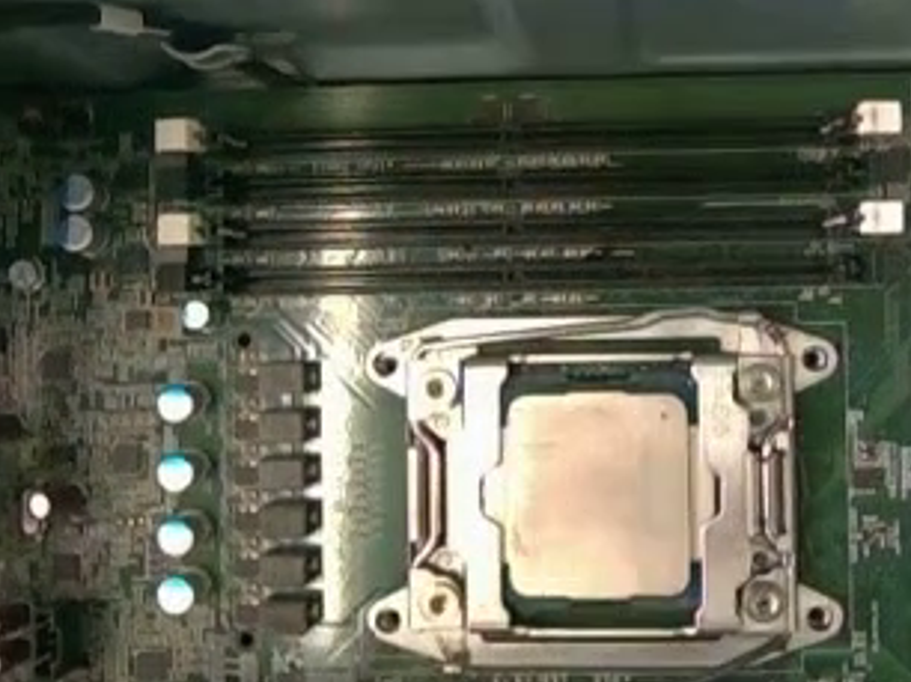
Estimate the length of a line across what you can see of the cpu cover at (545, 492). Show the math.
True size ≈ 8.3 cm
Edge pixels: (409, 492), (796, 492)
Apparent size = 796 - 409 = 387 px
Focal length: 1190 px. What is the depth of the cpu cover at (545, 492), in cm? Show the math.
Distance from the camera = focal length × true size / apparent size = 1190 × 8.3 / 387 = 25.5 cm
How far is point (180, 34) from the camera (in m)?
0.234
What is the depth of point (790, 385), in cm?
25.2
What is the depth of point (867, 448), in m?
0.257
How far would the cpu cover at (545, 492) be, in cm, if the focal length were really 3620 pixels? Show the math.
Distance from the camera = focal length × true size / apparent size = 3620 × 8.3 / 387 = 77.6 cm
